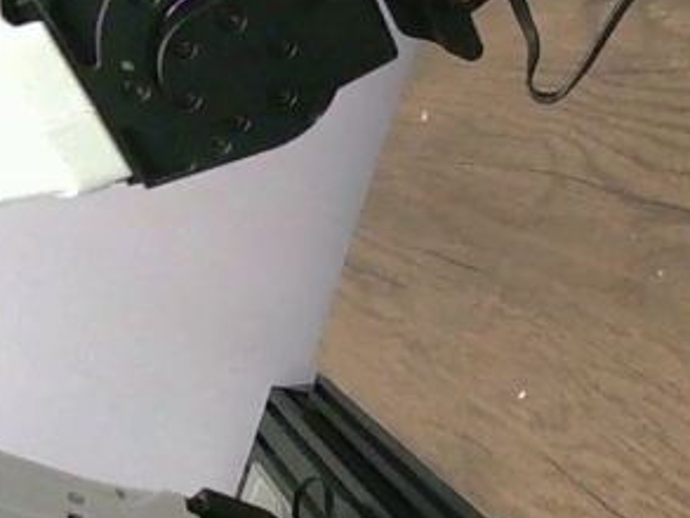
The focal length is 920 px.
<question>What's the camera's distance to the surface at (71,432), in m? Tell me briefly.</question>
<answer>Maybe 0.748 m.</answer>
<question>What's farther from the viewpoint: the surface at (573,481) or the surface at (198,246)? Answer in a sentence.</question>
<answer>The surface at (198,246) lies farther out.</answer>
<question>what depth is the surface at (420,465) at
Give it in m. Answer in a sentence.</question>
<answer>Its depth is about 0.549 m.</answer>
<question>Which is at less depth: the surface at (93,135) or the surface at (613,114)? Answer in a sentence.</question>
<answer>It looks like the surface at (93,135) is nearer.</answer>
